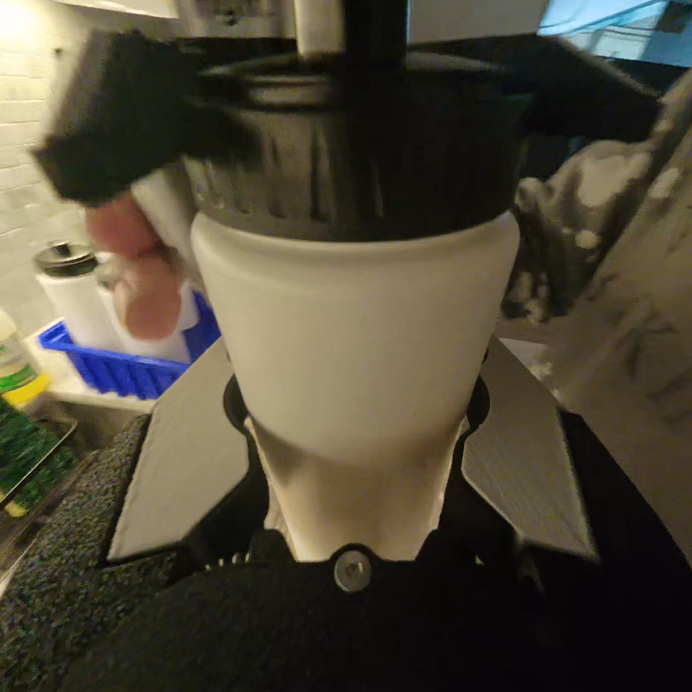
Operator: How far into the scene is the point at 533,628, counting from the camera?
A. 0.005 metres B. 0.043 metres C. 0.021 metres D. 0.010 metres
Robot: B.
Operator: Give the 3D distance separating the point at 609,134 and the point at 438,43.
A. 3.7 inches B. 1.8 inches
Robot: B.
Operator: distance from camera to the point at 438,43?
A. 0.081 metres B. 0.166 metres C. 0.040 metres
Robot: A.
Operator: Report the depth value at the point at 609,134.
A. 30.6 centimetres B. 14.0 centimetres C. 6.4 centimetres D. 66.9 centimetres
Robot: C.
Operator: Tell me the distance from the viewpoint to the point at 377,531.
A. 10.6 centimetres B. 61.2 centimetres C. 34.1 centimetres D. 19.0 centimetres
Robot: A.
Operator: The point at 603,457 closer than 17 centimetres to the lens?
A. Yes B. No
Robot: A.
